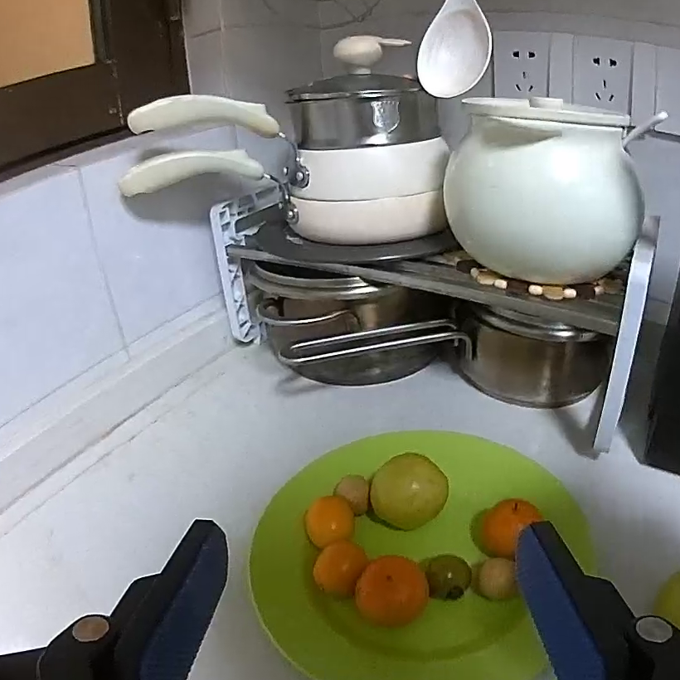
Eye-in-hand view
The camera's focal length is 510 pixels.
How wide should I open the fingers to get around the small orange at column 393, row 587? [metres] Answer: 0.040 metres, roughly.
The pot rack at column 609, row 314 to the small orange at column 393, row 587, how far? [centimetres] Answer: About 22.6 centimetres, straight-line.
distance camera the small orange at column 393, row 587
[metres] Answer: 0.262 metres, roughly.
